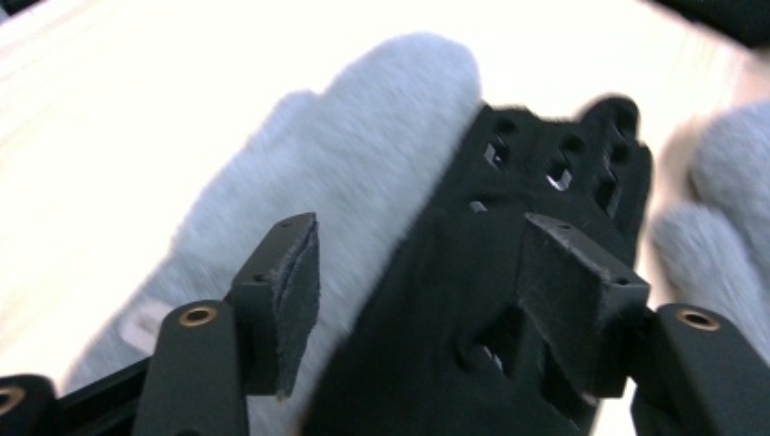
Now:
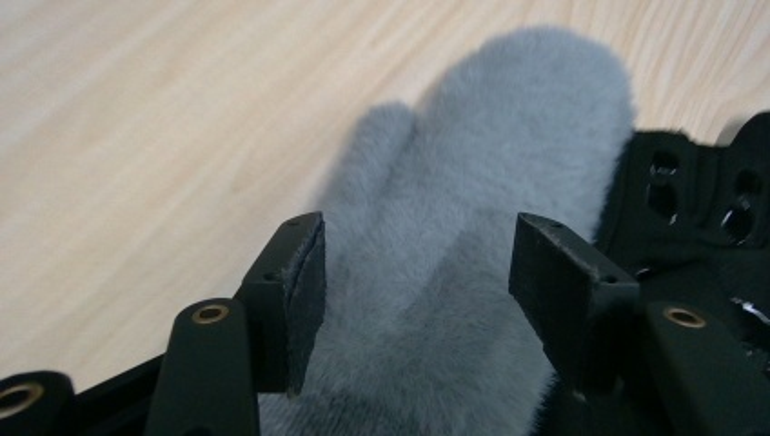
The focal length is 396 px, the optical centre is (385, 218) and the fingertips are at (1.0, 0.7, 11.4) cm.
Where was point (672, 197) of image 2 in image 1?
[506, 152]
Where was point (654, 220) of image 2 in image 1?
[487, 167]
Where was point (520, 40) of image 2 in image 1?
[400, 41]
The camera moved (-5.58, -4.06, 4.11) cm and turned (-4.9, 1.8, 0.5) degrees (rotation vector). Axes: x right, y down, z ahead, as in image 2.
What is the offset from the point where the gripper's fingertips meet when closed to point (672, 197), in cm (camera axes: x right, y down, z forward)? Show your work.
In image 1: (506, 152)
Lens distortion: small
With the camera's turn undone = (506, 152) rotated by (4.9, -1.8, -0.5) degrees = (494, 116)
Disparity in x = 494 − 672 = -178 px
Pixels from centre = 494 − 385 = 109 px
Depth = (focal length × move right − pixels from centre × move ahead) ÷ disparity = (396 × (-5.58) − 109 × 4.11) ÷ (-178) = (-2209.68 − 447.99) ÷ (-178) = -2657.67 ÷ (-178) = 14.9 cm
Right of the camera ≈ 11.0 cm
Down from the camera ≈ -0.8 cm
From the fingertips = (right, down, depth) − fingertips = (11.0, -0.8, 14.9) − (1.0, 0.7, 11.4) = (10.0, -1.5, 3.5) cm
Would closing now pinch that exact spot? no
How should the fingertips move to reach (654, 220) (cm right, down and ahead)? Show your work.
In image 1: (487, 167)
Lens distortion: small
With the camera's turn undone = (487, 167) rotated by (4.9, -1.8, -0.5) degrees = (475, 132)
Disparity in x = 475 − 654 = -179 px
Pixels from centre = 475 − 385 = 90 px
Depth = (focal length × move right − pixels from centre × move ahead) ÷ disparity = (396 × (-5.58) − 90 × 4.11) ÷ (-179) = (-2209.68 − 369.9) ÷ (-179) = -2579.58 ÷ (-179) = 14.4 cm
Right of the camera = (x − centre x) × depth ÷ focal length = (654 − 385) × 14.4 ÷ 396 = 9.8 cm
Down from the camera = (y − centre y) × depth ÷ focal length = (220 − 218) × 14.4 ÷ 396 = 0.1 cm
From the fingertips = (right, down, depth) − fingertips = (9.8, 0.1, 14.4) − (1.0, 0.7, 11.4) = (8.8, -0.6, 3.0) cm
Would closing now pinch that exact spot? no
